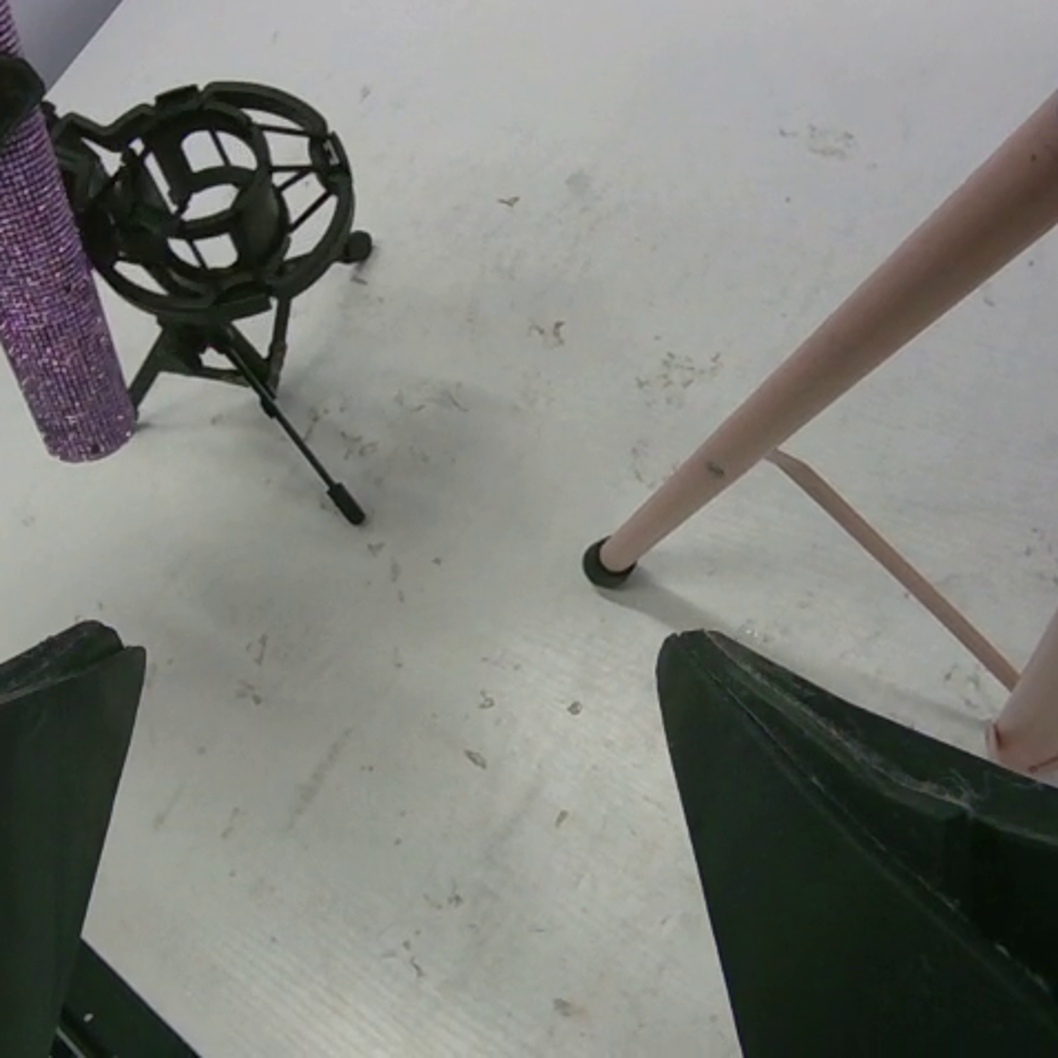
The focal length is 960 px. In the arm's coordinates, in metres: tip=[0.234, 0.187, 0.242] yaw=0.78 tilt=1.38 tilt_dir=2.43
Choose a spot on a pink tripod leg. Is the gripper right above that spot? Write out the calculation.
Pink tripod leg: at (1043, 173)
Going straight down, the gripper lands at: (656, 868)
Gap right in the picture ≈ 0.099 m
Gap up in the picture ≈ 0.043 m
Picture right, in the arm's axes = (cos(yaw), sin(yaw)) = (cos(0.78), sin(0.78)) = (0.711, 0.703)
Picture up, in the arm's axes = (-sin(yaw), cos(yaw)) = (-0.703, 0.711)
Move = gap right * picture right + gap up * picture up = 0.099 * (0.711, 0.703) + 0.043 * (-0.703, 0.711) = (0.040, 0.100) m
Target = tip + move = (0.234, 0.187) + (0.040, 0.100) = (0.274, 0.287) m
Distance to move = sqrt(0.040^2 + 0.100^2) = 0.108 m
Lined up (within 0.02 m)? 0.108 >= 0.02, so no
